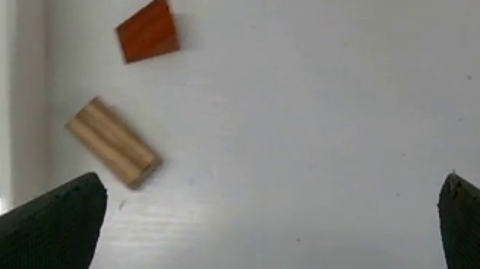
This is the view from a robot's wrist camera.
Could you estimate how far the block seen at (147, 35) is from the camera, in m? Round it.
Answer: 0.41 m
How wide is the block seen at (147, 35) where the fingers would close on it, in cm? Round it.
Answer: 3 cm
